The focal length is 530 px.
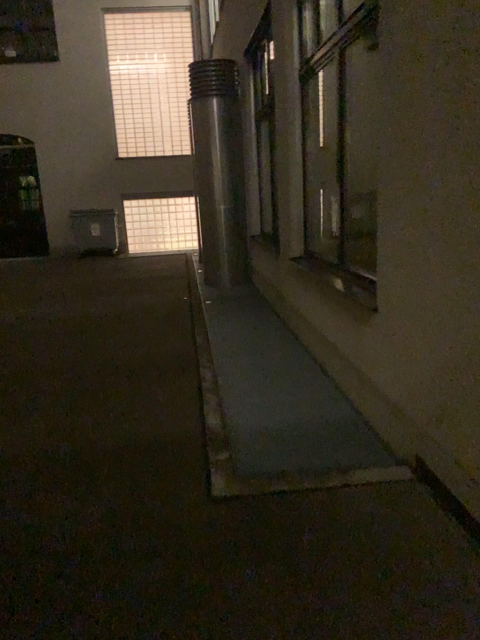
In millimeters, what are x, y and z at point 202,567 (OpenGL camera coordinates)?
(-157, -1094, -2277)

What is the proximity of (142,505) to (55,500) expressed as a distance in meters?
0.51

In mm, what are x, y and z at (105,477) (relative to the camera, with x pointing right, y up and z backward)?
(-773, -949, -3055)

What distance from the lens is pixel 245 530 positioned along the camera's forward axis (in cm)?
249

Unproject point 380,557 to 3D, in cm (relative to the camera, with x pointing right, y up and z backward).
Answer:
(60, -104, -225)

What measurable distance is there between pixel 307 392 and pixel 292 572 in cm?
195

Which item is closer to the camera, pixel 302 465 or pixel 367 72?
pixel 302 465

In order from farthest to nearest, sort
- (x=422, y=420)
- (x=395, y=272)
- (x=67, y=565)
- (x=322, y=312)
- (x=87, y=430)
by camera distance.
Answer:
1. (x=322, y=312)
2. (x=87, y=430)
3. (x=395, y=272)
4. (x=422, y=420)
5. (x=67, y=565)

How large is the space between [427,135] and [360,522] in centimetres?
181

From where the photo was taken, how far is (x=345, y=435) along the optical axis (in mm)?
3340

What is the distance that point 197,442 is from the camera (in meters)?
3.37

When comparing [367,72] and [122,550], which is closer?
[122,550]

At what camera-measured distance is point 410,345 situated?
2760mm

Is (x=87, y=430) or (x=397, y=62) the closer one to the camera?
(x=397, y=62)

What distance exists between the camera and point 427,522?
244 centimetres

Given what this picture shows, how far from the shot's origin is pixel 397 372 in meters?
2.95

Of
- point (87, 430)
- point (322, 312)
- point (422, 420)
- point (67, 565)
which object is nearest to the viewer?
point (67, 565)

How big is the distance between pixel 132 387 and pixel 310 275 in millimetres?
1873

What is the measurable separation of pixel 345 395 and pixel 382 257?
50.7 inches

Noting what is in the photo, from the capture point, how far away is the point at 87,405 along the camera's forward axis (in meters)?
4.16

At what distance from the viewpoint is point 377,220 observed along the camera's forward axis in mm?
3096

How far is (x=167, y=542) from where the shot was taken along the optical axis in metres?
2.45

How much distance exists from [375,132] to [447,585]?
3457 mm
